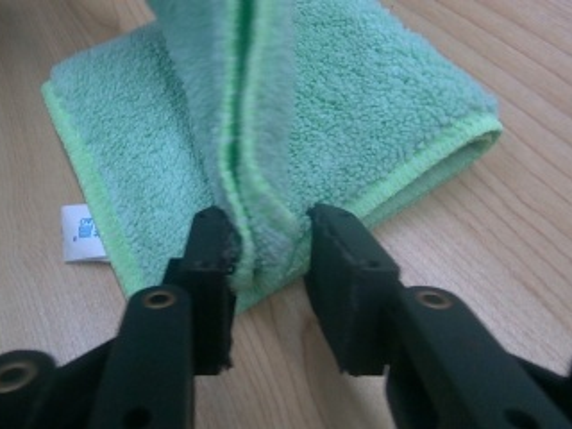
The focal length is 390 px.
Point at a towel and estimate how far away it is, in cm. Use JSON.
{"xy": [261, 108], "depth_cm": 10.0}
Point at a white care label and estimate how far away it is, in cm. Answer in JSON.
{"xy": [83, 245], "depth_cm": 14.1}
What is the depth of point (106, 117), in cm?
15.0
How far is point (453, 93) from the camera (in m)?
0.10
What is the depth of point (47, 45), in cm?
20.1
